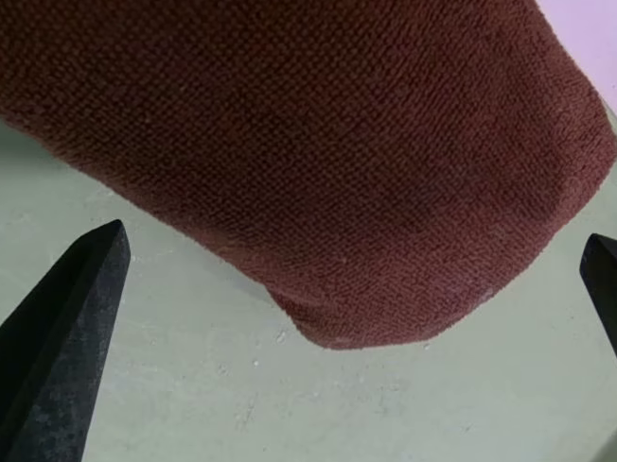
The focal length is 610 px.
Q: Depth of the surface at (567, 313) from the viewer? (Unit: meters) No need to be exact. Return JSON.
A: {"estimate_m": 0.25}
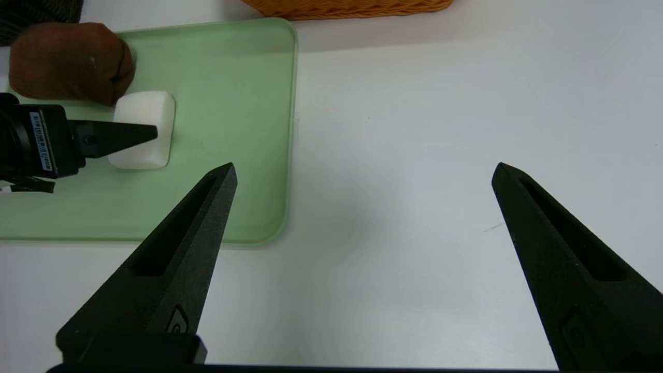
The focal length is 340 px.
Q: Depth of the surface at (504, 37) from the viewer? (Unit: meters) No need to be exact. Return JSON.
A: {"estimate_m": 0.36}
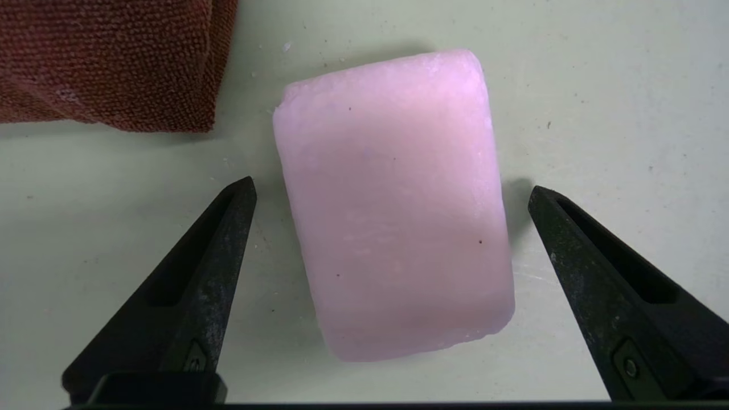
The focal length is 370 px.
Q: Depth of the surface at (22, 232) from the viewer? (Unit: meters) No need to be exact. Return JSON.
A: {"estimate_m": 0.13}
